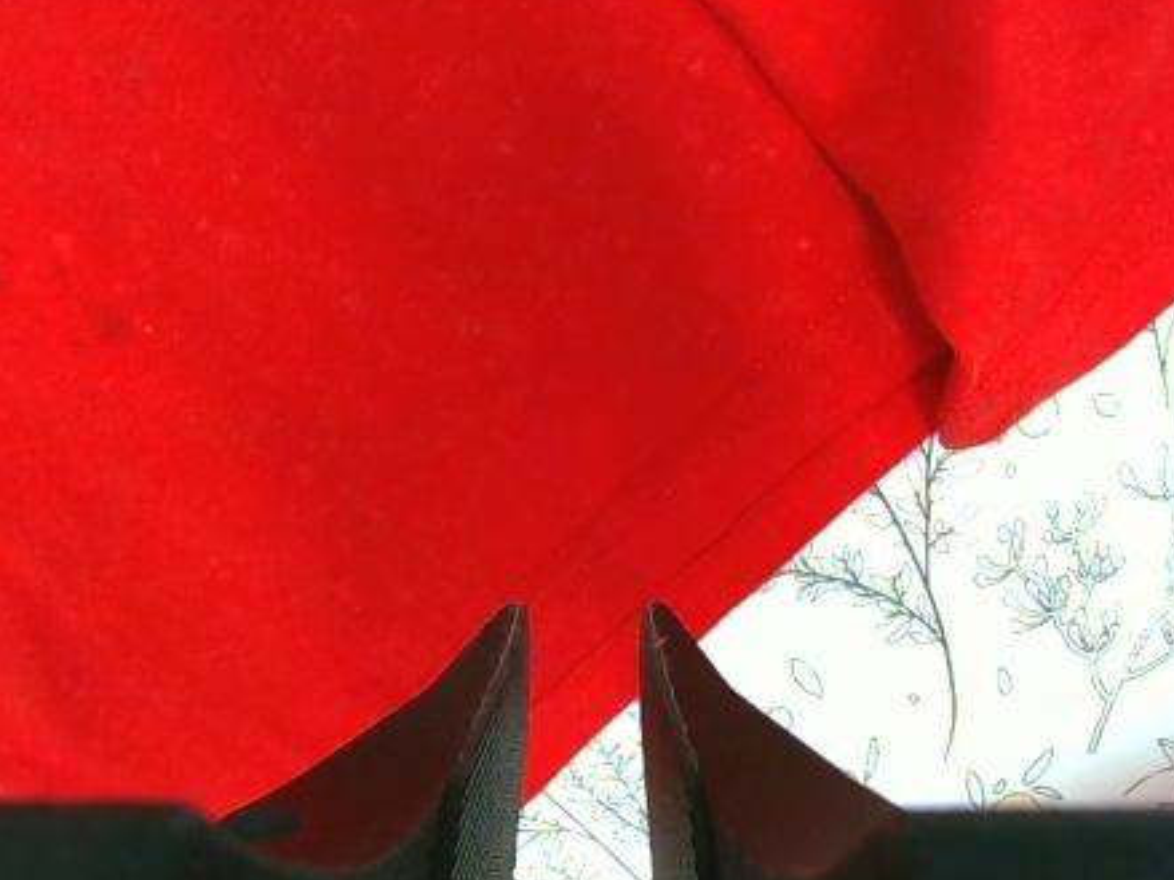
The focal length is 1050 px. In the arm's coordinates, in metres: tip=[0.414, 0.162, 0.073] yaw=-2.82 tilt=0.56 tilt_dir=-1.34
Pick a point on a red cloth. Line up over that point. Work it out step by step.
Red cloth: pixel (290, 252)
Going straight down, the gripper lands at: (569, 498)
Offset right in the image ≈ -0.049 m
Offset up in the image ≈ 0.047 m
Image right, in the arm's axes = (cos(yaw), sin(yaw)) = (cos(-2.82), sin(-2.82)) = (-0.949, -0.316)
Image up, in the arm's axes = (-sin(yaw), cos(yaw)) = (0.316, -0.949)
Move = offset right * image right + offset up * image up = -0.049 * (-0.949, -0.316) + 0.047 * (0.316, -0.949) = (0.061, -0.029) m
Goal = tip + move = (0.414, 0.162) + (0.061, -0.029) = (0.475, 0.133) m
Length of the move = sqrt(0.061^2 + (-0.029)^2) = 0.068 m
Lined up already (within 0.02 m)? 0.068 >= 0.02, so no
